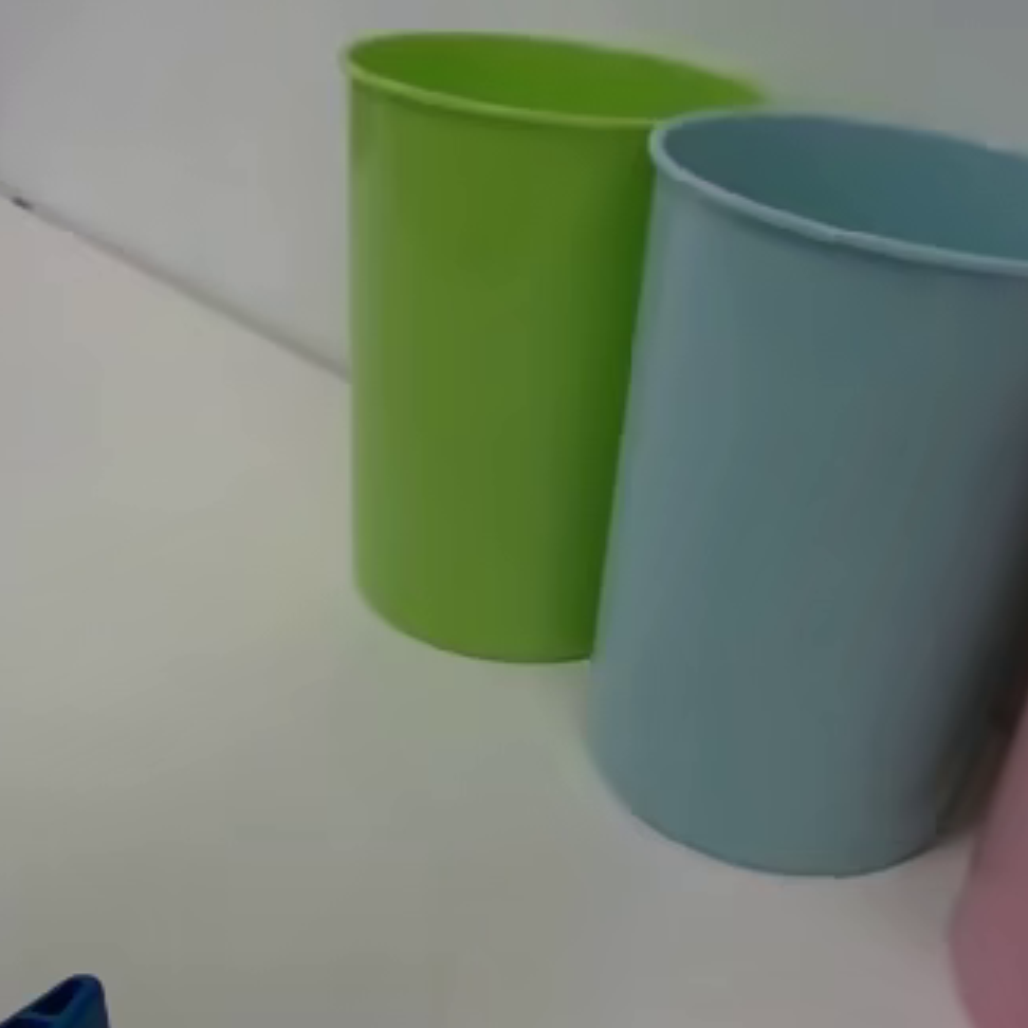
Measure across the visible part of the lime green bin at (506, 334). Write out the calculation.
True span ≈ 26.8 cm
Edges: (439, 648), (560, 41)
Apparent span = √((560 − 439)² + (648 − 41)²) = 619 px
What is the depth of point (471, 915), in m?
0.41
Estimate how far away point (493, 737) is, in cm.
48.4
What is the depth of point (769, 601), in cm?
38.1
